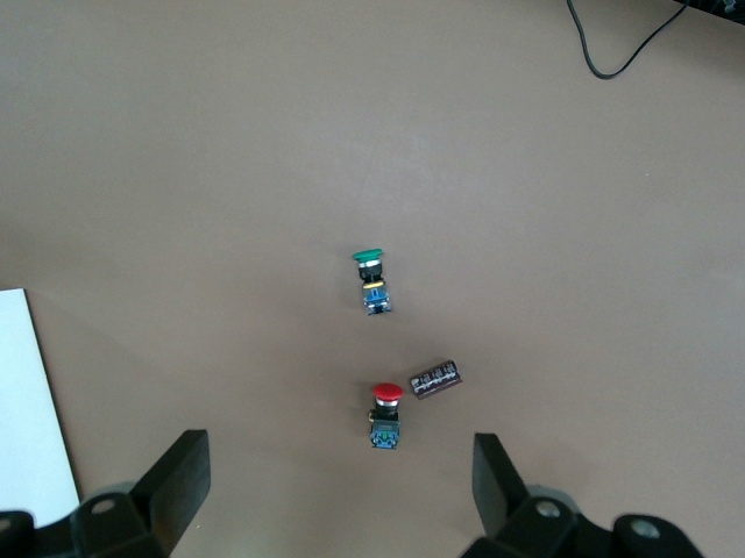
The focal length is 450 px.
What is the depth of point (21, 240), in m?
0.592
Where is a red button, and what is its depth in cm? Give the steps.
Position in the image: (387, 392)
Edge pixels: (374, 392), (403, 392)
Size in pixels = 403 - 374 = 29 px
Actual size ≈ 3.7 cm
Depth = focal length * actual size / size in pixels = 450 * 3.7 / 29 = 57.4 cm
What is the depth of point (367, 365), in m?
0.593
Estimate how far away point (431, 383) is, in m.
0.567
